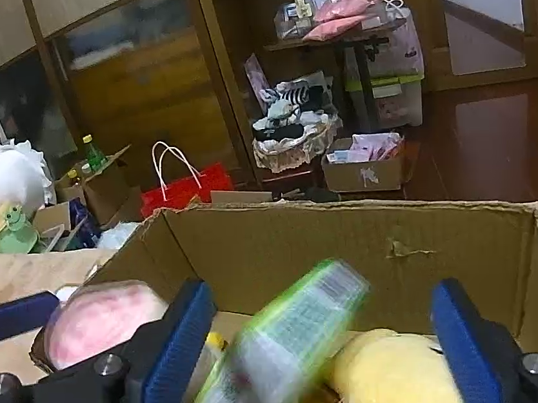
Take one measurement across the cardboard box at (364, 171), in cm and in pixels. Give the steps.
Real span ≈ 25.5 cm
Edge pixels: (324, 178), (408, 165)
Apparent span = sqrt((408 - 324)^2 + (178 - 165)^2) = 85 px
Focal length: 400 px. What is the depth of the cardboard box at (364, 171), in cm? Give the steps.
Distance from the camera = focal length * real span / apparent span = 400 * 25.5 / 85 = 120.0 cm
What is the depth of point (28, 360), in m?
0.299
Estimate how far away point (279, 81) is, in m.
1.468
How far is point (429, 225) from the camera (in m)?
0.199
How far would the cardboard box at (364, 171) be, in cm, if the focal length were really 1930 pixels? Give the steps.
Distance from the camera = focal length * real span / apparent span = 1930 * 25.5 / 85 = 579.0 cm
